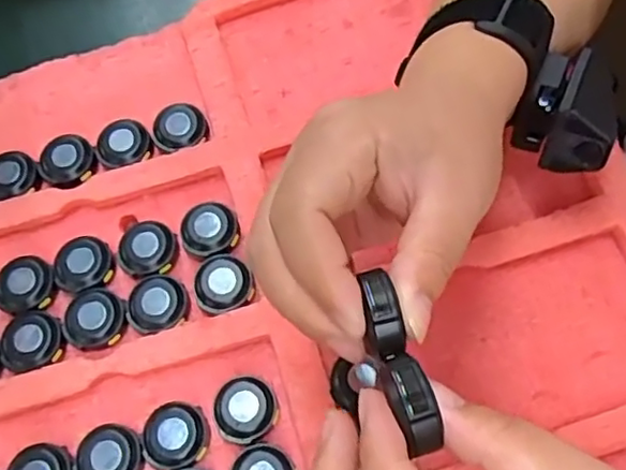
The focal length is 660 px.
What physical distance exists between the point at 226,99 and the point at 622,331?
23.8 centimetres

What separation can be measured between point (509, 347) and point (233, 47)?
0.229 m

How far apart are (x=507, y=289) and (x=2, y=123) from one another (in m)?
0.297

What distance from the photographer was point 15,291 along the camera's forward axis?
1.100 ft

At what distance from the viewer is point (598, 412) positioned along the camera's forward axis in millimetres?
305

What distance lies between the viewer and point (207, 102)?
0.374 m

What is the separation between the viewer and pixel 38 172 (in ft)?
1.204

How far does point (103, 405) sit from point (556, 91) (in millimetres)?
259

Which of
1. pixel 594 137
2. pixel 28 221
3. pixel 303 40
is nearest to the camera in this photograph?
pixel 594 137

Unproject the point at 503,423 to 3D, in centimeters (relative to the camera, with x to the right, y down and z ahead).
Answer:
(5.6, 5.5, 19.4)

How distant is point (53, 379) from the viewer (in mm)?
317

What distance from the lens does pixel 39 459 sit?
11.87 inches

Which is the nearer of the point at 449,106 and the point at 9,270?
the point at 449,106

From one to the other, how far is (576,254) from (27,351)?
0.277 metres

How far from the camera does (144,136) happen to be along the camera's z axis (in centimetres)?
36.8

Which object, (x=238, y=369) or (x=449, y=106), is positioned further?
(x=238, y=369)

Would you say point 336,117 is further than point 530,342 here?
No

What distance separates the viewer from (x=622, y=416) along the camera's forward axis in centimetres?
29.5

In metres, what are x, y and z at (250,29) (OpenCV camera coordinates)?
(-0.038, -0.123, 0.399)

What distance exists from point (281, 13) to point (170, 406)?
23.7 cm

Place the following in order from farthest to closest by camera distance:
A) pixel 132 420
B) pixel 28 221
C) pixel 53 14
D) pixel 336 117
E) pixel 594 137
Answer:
pixel 53 14 > pixel 28 221 > pixel 132 420 > pixel 594 137 > pixel 336 117

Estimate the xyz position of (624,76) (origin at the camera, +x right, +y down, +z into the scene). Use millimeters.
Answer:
(270, -137, 575)

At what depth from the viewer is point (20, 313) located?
1.087ft
